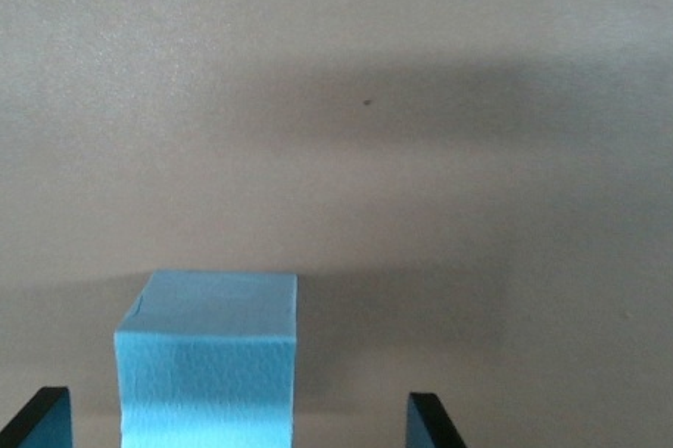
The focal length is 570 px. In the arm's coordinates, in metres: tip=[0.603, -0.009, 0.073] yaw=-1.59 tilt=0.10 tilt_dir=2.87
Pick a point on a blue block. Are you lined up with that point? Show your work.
Blue block: at (206, 339)
Spot straight below the gripper: (244, 397)
Gap right in the picture ≈ -0.011 m
Gap up in the picture ≈ 0.020 m
Picture right, in the arm's axes = (cos(yaw), sin(yaw)) = (cos(-1.59), sin(-1.59)) = (-0.019, -1.000)
Picture up, in the arm's axes = (-sin(yaw), cos(yaw)) = (1.000, -0.019)
Move = gap right × picture right + gap up × picture up = -0.011 × (-0.019, -1.000) + 0.020 × (1.000, -0.019) = (0.020, 0.011) m
Goal = tip + move = (0.603, -0.009) + (0.020, 0.011) = (0.623, 0.002) m
Distance to move = √(0.020² + 0.011²) = 0.023 m
Lined up (within 0.02 m)? 0.023 ≥ 0.02, so no
